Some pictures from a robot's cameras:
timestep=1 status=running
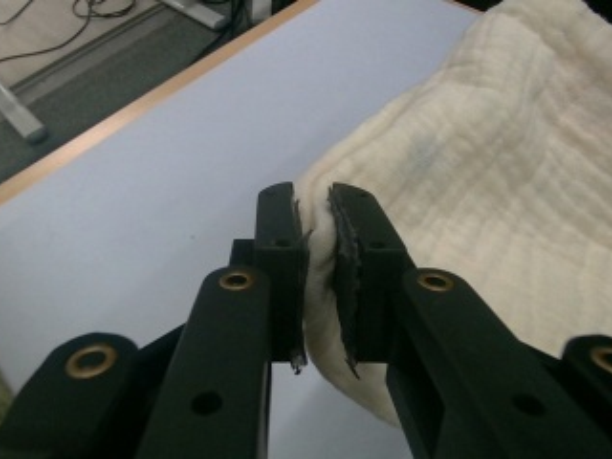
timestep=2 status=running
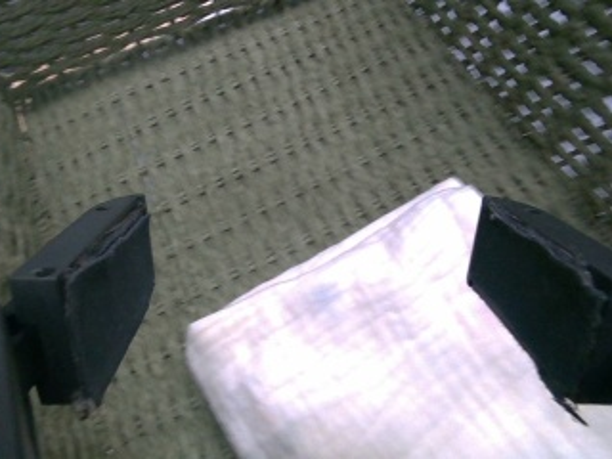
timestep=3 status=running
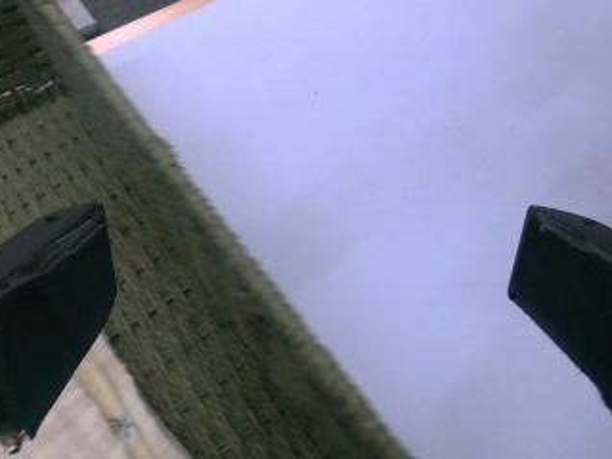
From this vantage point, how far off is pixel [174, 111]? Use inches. 11.0 inches
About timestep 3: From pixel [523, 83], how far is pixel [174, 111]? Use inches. 9.8 inches
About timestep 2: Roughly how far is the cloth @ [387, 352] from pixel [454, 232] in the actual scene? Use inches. 2.1 inches
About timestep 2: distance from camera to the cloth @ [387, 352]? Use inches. 6.3 inches
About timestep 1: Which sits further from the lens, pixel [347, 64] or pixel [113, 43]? Pixel [113, 43]
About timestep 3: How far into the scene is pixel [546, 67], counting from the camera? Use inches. 12.4 inches
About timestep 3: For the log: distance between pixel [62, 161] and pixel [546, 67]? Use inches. 13.6 inches
